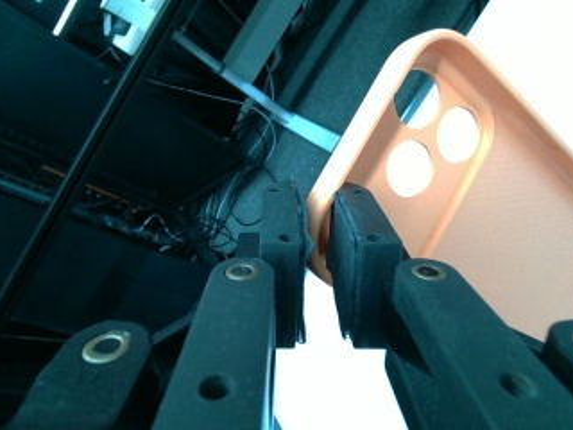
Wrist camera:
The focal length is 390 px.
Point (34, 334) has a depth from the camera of 1.1 m.
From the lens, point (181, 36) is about 1.3 m away.
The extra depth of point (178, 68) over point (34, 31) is 0.4 m.
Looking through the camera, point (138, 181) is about 1.7 m away.
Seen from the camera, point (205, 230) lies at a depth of 1.8 m.
